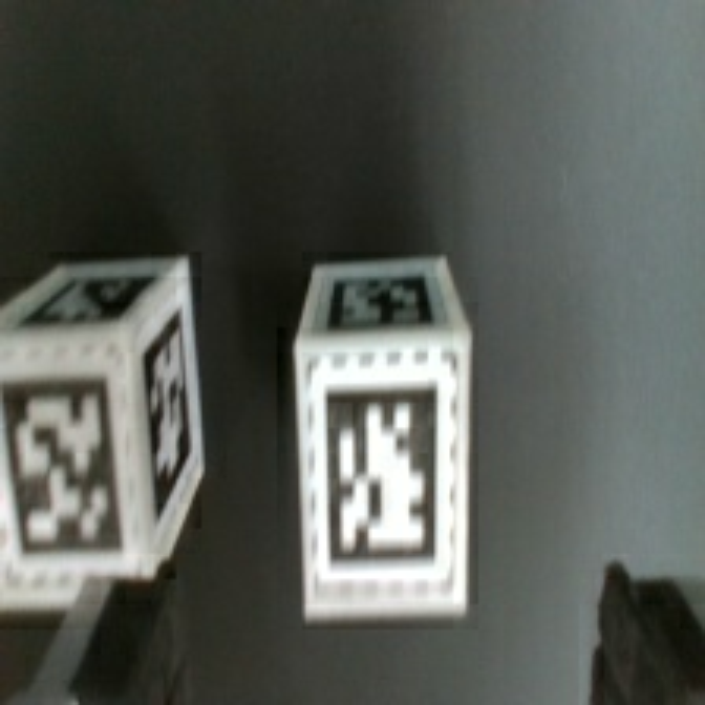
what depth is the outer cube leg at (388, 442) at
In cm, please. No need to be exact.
I'd estimate 9 centimetres.
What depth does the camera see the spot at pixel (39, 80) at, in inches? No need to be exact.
About 4 inches from the camera.
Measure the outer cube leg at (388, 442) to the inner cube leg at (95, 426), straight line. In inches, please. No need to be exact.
roughly 2 inches
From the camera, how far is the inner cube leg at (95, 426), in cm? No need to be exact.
9 centimetres from the camera.
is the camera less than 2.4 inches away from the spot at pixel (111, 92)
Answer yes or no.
No.
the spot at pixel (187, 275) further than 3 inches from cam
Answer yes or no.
Yes.
